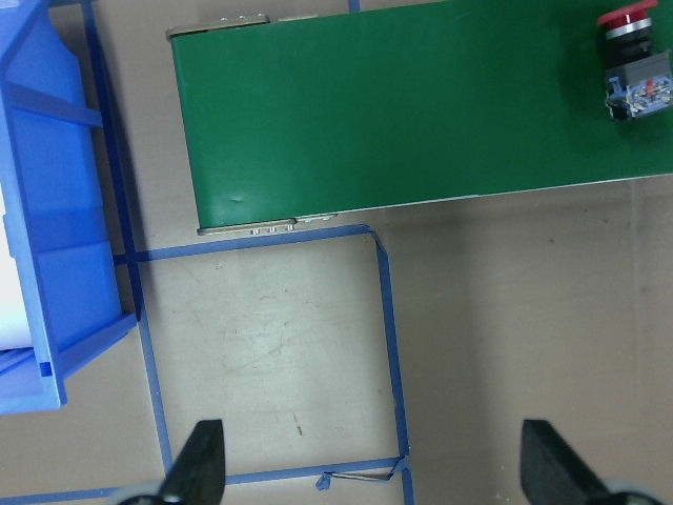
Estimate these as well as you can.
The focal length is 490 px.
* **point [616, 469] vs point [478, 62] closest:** point [478, 62]
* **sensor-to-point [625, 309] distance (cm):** 47.1
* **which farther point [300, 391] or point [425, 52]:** point [300, 391]
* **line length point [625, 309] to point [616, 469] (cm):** 16.7
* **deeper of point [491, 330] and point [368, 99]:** point [491, 330]
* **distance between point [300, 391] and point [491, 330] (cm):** 19.8
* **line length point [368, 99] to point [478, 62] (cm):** 8.9
